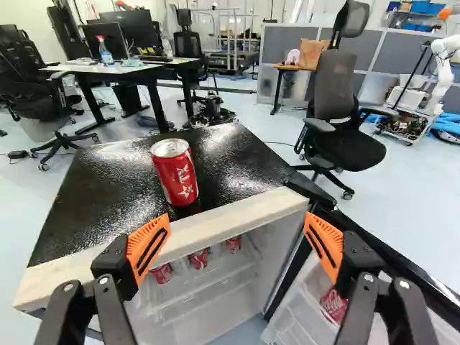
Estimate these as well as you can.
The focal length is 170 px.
Input: In the real world, how long is the can? (in centimeters) No need to be exact. Answer in JSON.
Output: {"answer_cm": 11}
Input: Quick one: is the can under 4 cm wide? Answer in JSON.
Output: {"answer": false}
Input: How far is the fridge from where the picture was taken? (in centimeters) No need to be exact. Answer in JSON.
Output: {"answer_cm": 29}
